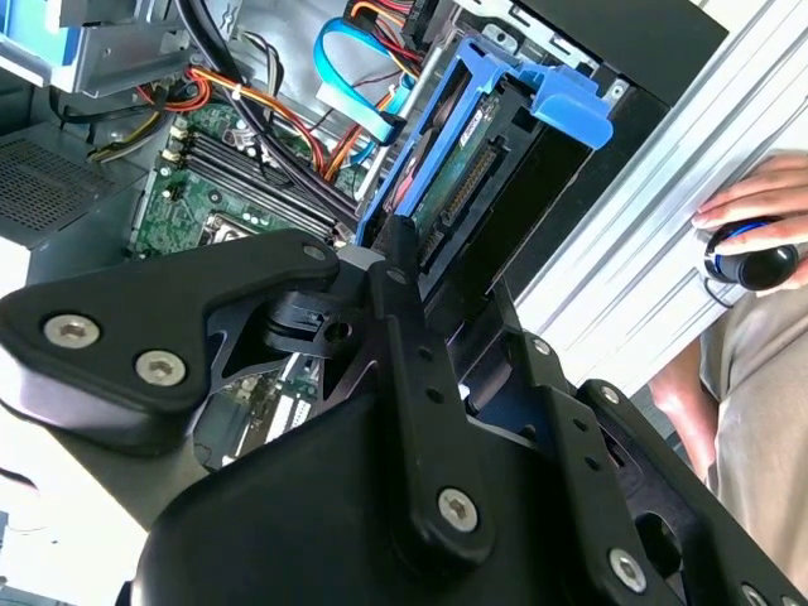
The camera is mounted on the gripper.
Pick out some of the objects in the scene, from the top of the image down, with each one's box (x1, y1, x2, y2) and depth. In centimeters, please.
blue ribbon cable: [313, 18, 394, 144]; 21.1 cm
orange wire bundle: [191, 67, 324, 172]; 30.0 cm
orange wire bundle: [136, 72, 212, 112]; 34.7 cm
green circuit board: [412, 95, 500, 241]; 15.0 cm
green circuit board: [131, 105, 365, 259]; 42.6 cm

